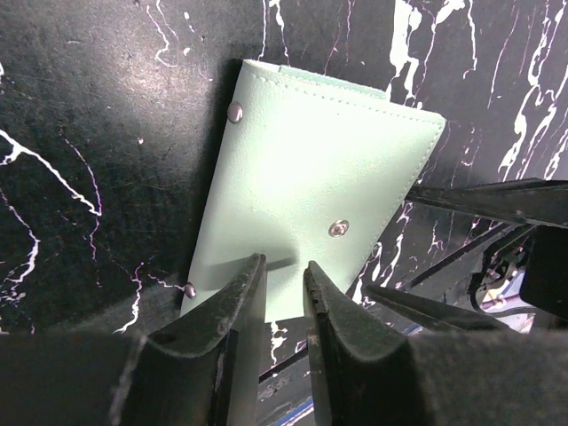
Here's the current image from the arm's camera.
> what is distance between the surface at x=381, y=27 and the surface at x=271, y=369
20.0 cm
> Straight-line distance, the surface at x=31, y=70 to the surface at x=36, y=222?
4.2 cm
> Please tell me the depth of the surface at x=59, y=266 as seen from the camera.
12.0 cm
> Along the viewing direction, how far away is the surface at x=147, y=302?
14.8 cm
> So how much further back is the surface at x=271, y=369 than the surface at x=381, y=27, then?
9.2 cm
> Please determine how far apart the surface at x=147, y=302 and the surface at x=59, y=266 are.
3.8 cm
> From the camera, how far is the surface at x=31, y=70?
9.2 cm
> What's the depth to the surface at x=205, y=177?
13.6 cm
